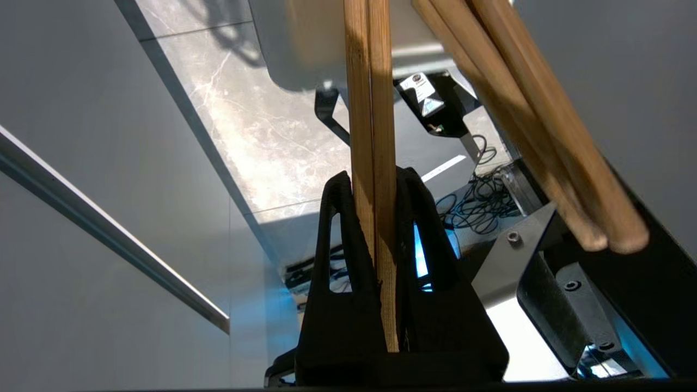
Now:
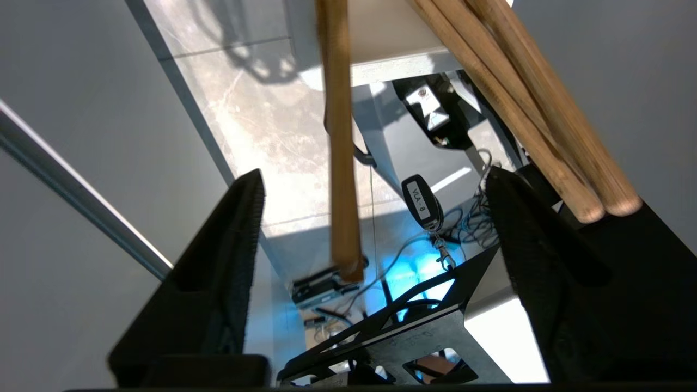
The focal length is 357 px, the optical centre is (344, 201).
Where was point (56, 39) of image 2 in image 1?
[19, 19]
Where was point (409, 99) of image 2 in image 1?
[403, 84]
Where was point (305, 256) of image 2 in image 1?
[297, 241]
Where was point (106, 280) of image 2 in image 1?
[86, 277]
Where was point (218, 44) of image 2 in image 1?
[203, 25]
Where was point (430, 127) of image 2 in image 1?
[424, 113]
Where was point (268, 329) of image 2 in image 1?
[260, 314]
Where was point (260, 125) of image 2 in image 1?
[249, 109]
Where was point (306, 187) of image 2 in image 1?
[298, 172]
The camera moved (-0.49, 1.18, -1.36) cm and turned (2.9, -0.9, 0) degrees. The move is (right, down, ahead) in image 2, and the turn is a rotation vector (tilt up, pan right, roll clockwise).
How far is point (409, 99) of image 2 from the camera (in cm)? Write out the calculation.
Same point in image 1: (403, 84)
Lens distortion: small
Without the rotation = (403, 84) rotated by (-2.9, 0.9, 0) degrees = (408, 103)
Disparity in y = 103 - 99 = 4 px, too small to triangulate
Depth by eye ≈ 57.7 cm
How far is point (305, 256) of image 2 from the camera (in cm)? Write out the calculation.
Same point in image 1: (297, 241)
Lens distortion: small
Without the rotation = (297, 241) rotated by (-2.9, 0.9, 0) degrees = (302, 259)
Disparity in x = 302 - 305 = -3 px, too small to triangulate
Depth by eye ≈ 134.5 cm
